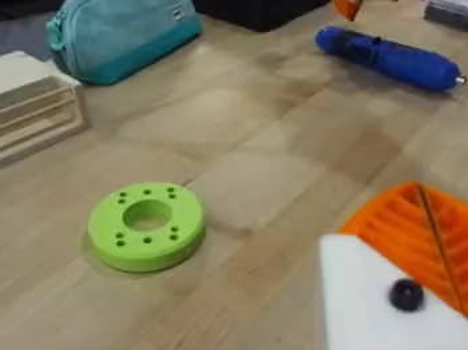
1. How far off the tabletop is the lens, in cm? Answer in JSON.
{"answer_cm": 28.4}
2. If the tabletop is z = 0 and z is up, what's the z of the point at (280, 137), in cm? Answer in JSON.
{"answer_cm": 0.0}
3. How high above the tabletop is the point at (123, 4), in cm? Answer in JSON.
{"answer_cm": 7.6}
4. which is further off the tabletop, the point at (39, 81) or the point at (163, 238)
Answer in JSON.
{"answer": "point at (39, 81)"}
